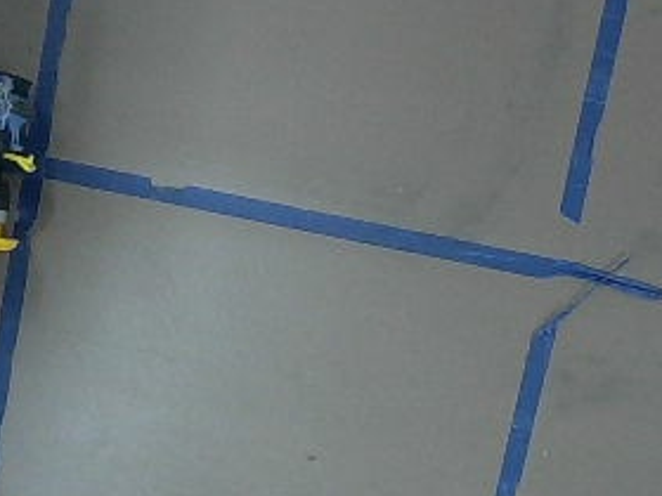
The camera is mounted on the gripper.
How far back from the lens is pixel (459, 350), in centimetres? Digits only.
49.8
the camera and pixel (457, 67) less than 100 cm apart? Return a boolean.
true
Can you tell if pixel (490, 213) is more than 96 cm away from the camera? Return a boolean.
false
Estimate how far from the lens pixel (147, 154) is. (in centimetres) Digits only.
50.5
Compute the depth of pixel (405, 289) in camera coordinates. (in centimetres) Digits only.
49.8
